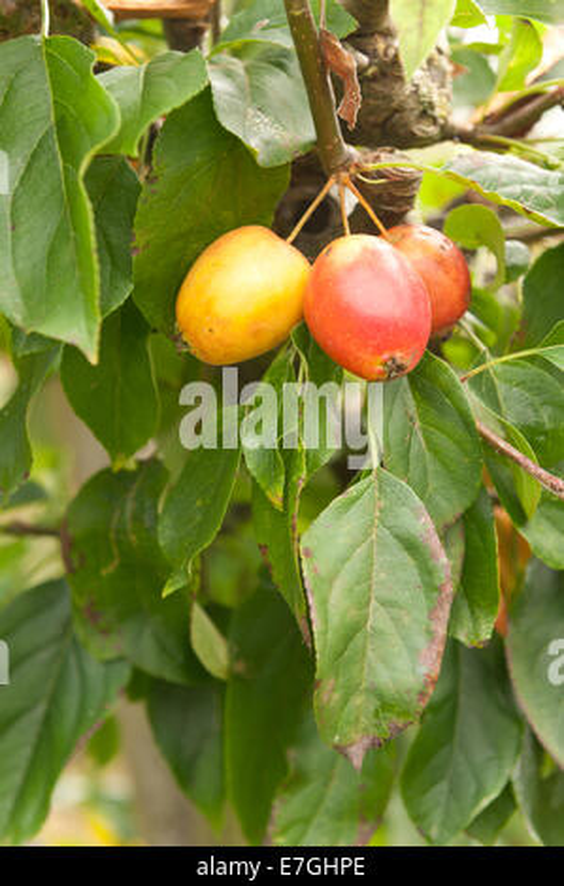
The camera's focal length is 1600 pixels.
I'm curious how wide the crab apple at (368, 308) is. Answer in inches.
roughly 1.2 inches
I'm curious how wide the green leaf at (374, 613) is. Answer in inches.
roughly 1.4 inches
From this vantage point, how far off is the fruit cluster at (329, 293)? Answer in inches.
The fruit cluster at (329, 293) sits about 15.8 inches away.
